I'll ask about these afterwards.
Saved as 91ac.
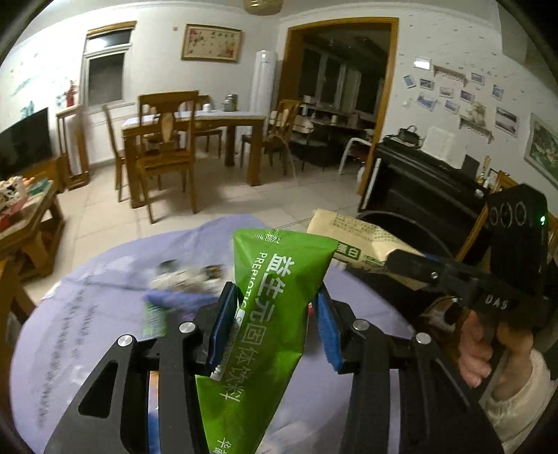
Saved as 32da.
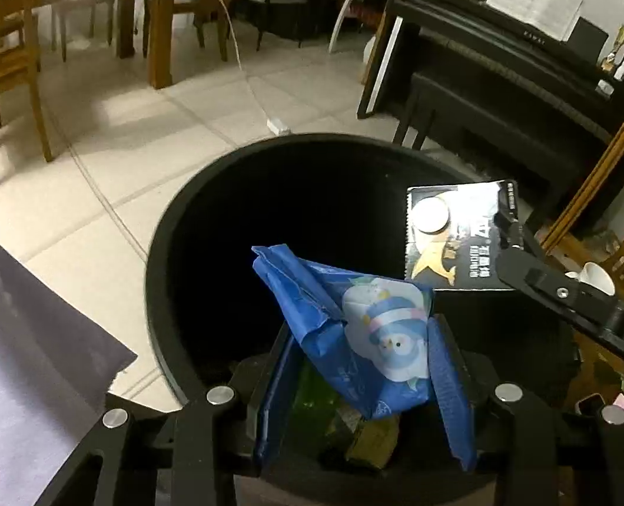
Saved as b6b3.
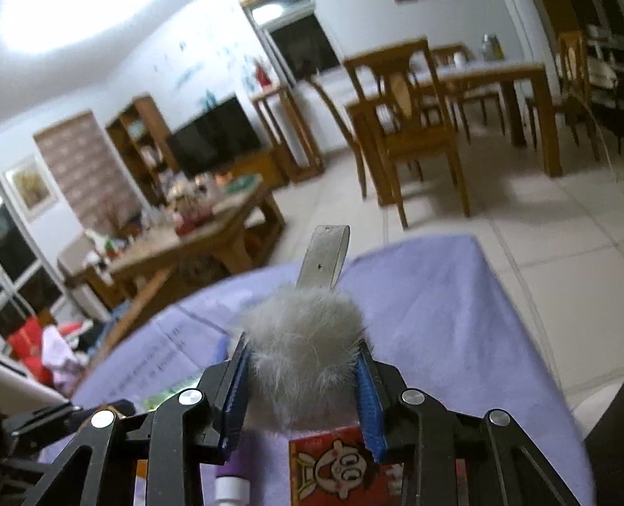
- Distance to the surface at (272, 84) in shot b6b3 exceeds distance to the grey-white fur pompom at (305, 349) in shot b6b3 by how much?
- 2.55 metres.
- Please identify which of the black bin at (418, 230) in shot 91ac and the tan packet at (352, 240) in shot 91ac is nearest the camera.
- The tan packet.
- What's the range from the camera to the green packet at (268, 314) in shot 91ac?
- 0.08 metres.
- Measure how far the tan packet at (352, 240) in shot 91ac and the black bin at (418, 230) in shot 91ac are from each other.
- 0.43 metres.
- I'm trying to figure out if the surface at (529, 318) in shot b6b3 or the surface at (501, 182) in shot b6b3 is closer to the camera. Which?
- The surface at (529, 318) in shot b6b3.
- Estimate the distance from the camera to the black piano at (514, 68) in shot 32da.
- 1.12 metres.
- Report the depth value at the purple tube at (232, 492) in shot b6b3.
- 0.13 metres.
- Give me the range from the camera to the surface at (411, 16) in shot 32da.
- 1.34 metres.
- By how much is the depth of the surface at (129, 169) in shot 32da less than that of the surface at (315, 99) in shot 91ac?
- 2.34 metres.
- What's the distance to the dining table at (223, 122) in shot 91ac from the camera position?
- 1.69 metres.
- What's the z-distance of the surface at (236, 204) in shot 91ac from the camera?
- 1.88 metres.
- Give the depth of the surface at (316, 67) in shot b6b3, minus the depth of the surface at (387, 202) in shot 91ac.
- 1.33 metres.
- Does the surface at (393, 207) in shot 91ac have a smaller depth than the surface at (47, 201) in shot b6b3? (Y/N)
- Y.
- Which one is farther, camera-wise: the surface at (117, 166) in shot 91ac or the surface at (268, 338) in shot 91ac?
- The surface at (117, 166) in shot 91ac.
